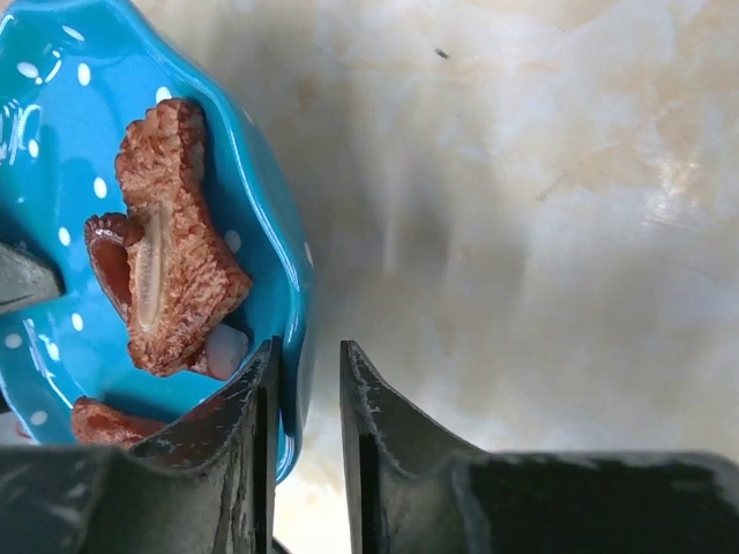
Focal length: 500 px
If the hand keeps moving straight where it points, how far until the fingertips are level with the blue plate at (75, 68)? Around 3.9 in
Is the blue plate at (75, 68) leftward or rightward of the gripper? Left
